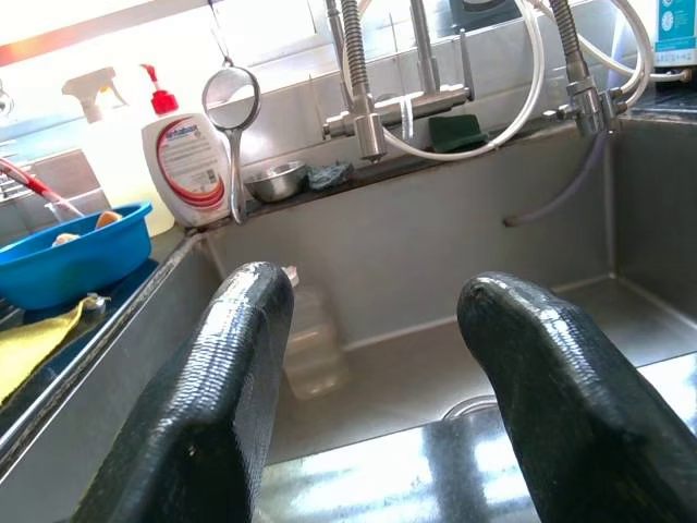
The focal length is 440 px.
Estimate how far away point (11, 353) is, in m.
0.313
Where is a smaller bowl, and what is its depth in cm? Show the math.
Location: (281, 182)
Edges: (250, 192), (306, 174)
Apparent size = √((306 − 250)² + (192 − 174)²) = 59 px
Actual size ≈ 7.3 cm
Distance from the camera = focal length × actual size ÷ apparent size = 440 × 7.3 ÷ 59 = 54.4 cm
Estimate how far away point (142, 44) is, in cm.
58.6
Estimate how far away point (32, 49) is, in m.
0.561
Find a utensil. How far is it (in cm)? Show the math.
Location: (231, 92)
Edges: (231, 67), (231, 208)
Apparent size = 208 − 67 = 141 px
Actual size ≈ 17.6 cm
Distance from the camera = focal length × actual size ÷ apparent size = 440 × 17.6 ÷ 141 = 54.9 cm
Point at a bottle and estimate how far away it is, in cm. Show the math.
Location: (185, 149)
Edges: (164, 90), (209, 223)
Apparent size = √((209 − 164)² + (223 − 90)²) = 140 px
Actual size ≈ 16.3 cm
Distance from the camera = focal length × actual size ÷ apparent size = 440 × 16.3 ÷ 140 = 51.2 cm
